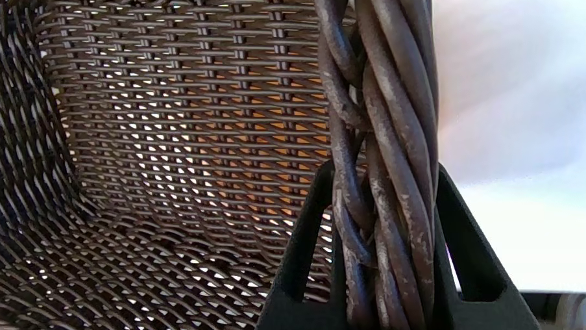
What's the camera depth reading for the point at (492, 243)? No need to be exact. 38 centimetres
Estimate depth: the point at (551, 91). No need to be exact. 30 centimetres
Is the point at (575, 45) farther from the camera than the point at (570, 251)? Reply YES or NO. NO
What depth would a depth sensor at the camera report for the point at (562, 63)? No need to be exact. 29 centimetres
